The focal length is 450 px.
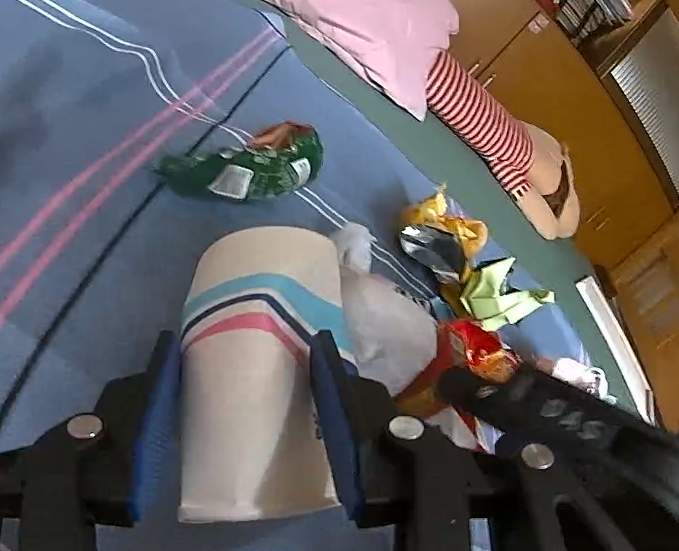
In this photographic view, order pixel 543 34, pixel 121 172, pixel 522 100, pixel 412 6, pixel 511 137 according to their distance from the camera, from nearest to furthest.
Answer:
1. pixel 121 172
2. pixel 412 6
3. pixel 511 137
4. pixel 543 34
5. pixel 522 100

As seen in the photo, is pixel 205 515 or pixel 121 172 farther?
pixel 121 172

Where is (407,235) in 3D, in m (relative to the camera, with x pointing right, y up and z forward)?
(0.058, 0.033, 0.376)

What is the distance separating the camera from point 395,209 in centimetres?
46.3

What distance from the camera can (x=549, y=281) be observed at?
86.6 cm

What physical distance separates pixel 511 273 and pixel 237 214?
50.3 cm

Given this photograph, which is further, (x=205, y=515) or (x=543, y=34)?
(x=543, y=34)

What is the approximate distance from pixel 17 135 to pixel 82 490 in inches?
7.66

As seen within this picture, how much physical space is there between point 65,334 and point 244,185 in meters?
0.136

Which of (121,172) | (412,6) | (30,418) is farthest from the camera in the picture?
(412,6)

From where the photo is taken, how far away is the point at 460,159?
89.7 cm

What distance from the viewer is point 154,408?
81 mm

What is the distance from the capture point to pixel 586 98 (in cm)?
130.4

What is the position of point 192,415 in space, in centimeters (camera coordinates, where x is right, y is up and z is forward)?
(-3.5, -3.5, 10.3)

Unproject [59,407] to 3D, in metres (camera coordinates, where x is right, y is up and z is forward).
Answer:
(-0.098, -0.051, 0.134)

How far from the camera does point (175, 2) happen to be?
39.1cm

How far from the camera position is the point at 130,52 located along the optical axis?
27.2 cm

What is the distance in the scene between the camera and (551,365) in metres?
0.400

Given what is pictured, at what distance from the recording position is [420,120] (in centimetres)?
84.3

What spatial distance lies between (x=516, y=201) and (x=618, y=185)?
0.784 meters

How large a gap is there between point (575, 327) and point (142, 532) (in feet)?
2.908

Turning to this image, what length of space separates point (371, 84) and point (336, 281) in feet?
2.312

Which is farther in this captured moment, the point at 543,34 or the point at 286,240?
the point at 543,34
